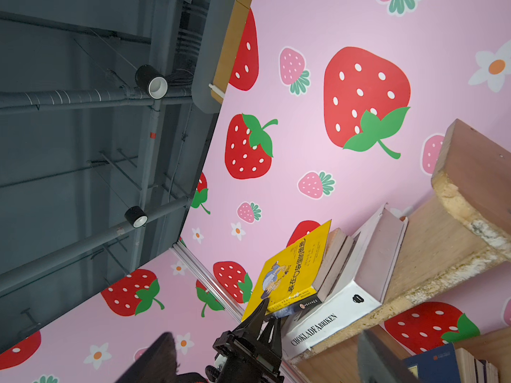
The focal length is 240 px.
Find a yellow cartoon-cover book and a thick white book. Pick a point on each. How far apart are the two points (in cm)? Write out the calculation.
Yellow cartoon-cover book: at (290, 270), depth ≈ 41.8 cm
Thick white book: at (357, 295), depth ≈ 26.9 cm
Difference in the image plane ≈ 6.1 cm
Depth difference = 41.8 - 26.9 = 14.9 cm
Total distance = sqrt(difference in the image plane^2 + depth difference^2) = sqrt(6.1^2 + 14.9^2) = 16.1 cm
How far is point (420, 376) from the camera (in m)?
0.38
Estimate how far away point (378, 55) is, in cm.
44.2
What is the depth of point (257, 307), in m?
0.41
